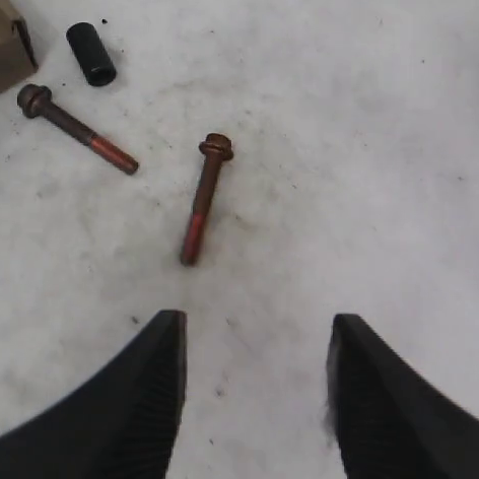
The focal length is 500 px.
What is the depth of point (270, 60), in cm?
31.4
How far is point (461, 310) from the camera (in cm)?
27.3
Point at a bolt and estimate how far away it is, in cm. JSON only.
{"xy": [216, 148], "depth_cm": 27.6}
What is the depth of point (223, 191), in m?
0.283
